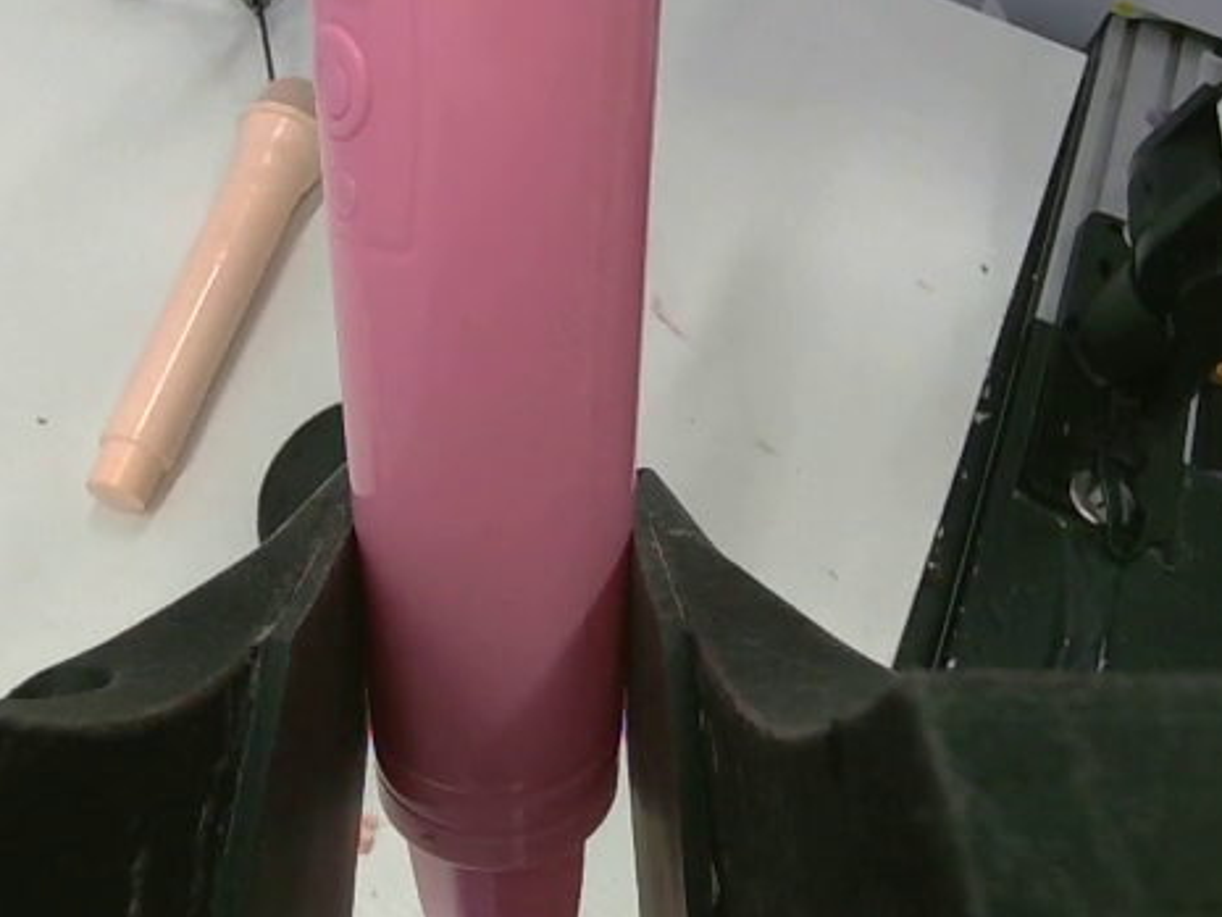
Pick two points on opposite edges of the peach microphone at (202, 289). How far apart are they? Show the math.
Physical span ≈ 3.2 cm
Endpoints: (178, 279), (246, 309)
Apparent span = √((246 − 178)² + (309 − 279)²) = 74 px
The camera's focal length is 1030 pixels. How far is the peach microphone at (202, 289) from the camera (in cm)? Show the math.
Distance = focal length × physical span ÷ apparent span = 1030 × 3.2 ÷ 74 = 44.5 cm
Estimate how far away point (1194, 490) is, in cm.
49.2
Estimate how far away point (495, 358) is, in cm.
9.8
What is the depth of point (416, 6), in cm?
8.6
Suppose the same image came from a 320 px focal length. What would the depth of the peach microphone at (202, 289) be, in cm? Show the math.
Distance = focal length × physical span ÷ apparent span = 320 × 3.2 ÷ 74 = 13.8 cm
